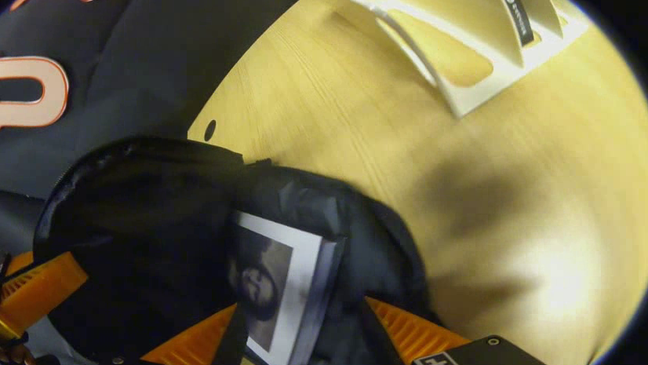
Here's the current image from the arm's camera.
What's the depth of the spot at pixel (340,155) in this frame? No need to be exact. About 254mm
Please tell me the depth of the spot at pixel (177,82) as seen from the camera. No need to be exact. About 468mm
I'm wondering how far the spot at pixel (177,82) is from the spot at pixel (273,125). No need to be exact. About 337mm
does the camera sit more than 100mm from the spot at pixel (355,183)
Yes or no? Yes
Next: the spot at pixel (273,125) or the spot at pixel (380,123), which is closer to the camera? The spot at pixel (380,123)
distance from camera to the spot at pixel (197,46)? No need to be exact. About 408mm
Roughly how far is the spot at pixel (355,183) from the spot at pixel (380,123) in the actual scene? No need to be exact. About 69mm
